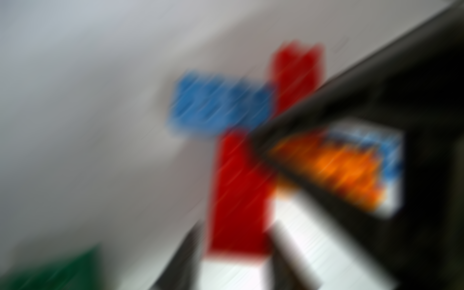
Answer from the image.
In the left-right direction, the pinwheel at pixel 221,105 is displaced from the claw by 6 millimetres to the left.
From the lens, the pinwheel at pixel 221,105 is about 107 millimetres away.
